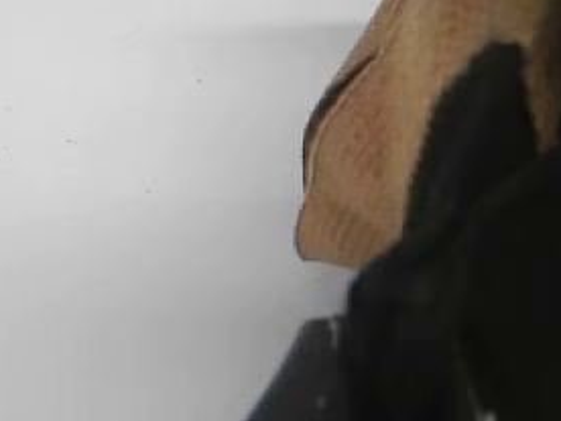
estimated depth of the surface at (118, 131) (cm): 35
the surface at (273, 151) camera distance (cm): 33
distance between the surface at (322, 68) and the surface at (110, 354) (cm): 12
